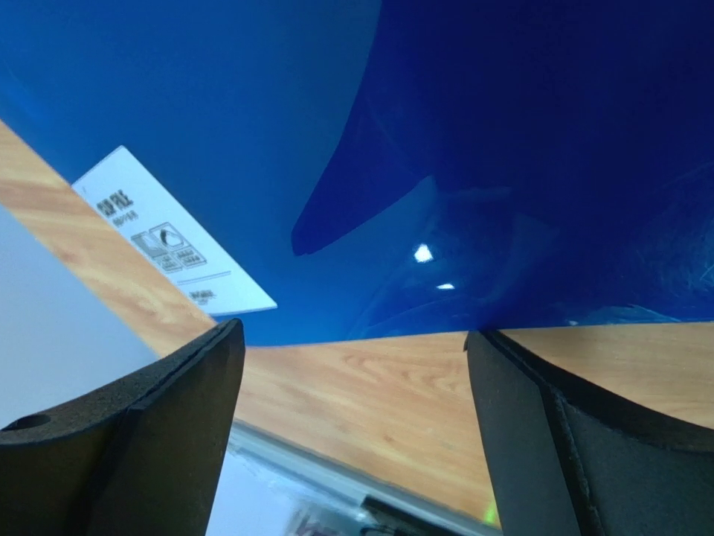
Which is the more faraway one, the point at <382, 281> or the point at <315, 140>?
the point at <382, 281>
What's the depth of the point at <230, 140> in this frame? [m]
0.122 metres
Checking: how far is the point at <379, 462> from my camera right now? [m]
0.316 metres
